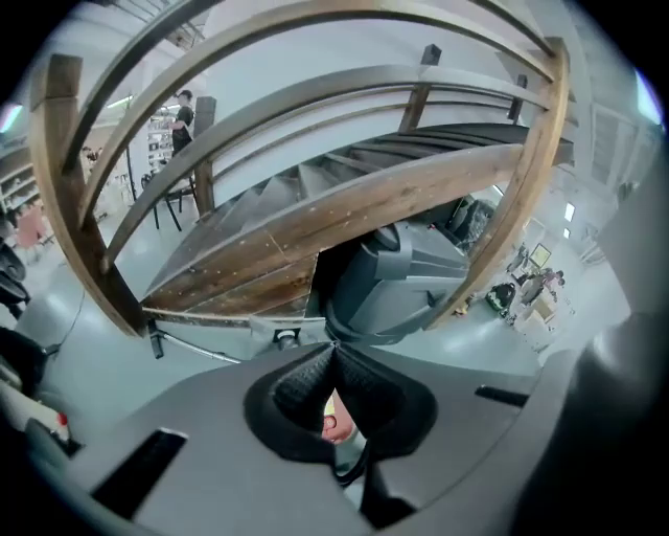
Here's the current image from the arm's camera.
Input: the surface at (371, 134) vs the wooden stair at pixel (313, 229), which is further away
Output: the surface at (371, 134)
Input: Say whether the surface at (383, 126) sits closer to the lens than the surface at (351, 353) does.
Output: no
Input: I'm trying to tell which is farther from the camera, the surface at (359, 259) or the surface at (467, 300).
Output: the surface at (467, 300)
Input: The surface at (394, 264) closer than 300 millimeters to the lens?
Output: no
